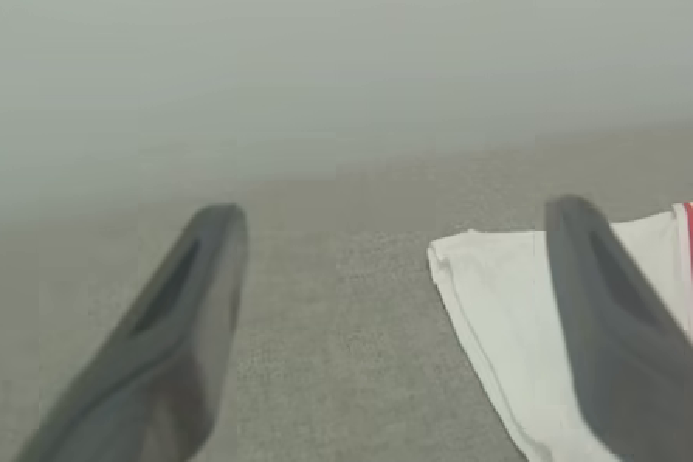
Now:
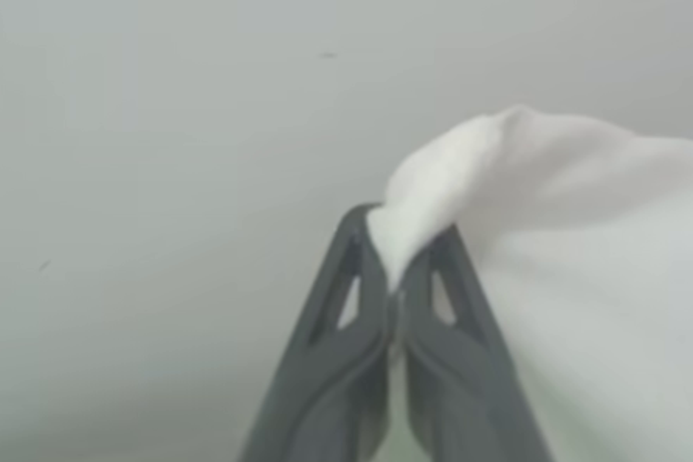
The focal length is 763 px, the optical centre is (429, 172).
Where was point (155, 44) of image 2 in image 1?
out of view
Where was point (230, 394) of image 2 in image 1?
out of view
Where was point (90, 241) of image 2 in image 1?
out of view
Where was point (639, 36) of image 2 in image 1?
out of view
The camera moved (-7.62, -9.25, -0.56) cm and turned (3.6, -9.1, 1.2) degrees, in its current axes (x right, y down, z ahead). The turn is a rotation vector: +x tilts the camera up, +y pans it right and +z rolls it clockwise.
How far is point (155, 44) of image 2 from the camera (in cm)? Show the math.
Same point in image 1: out of view, so can't triangulate
Estimated depth ≈ 43.9 cm
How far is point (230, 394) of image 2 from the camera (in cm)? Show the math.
Same point in image 1: out of view, so can't triangulate
Estimated depth ≈ 57.4 cm
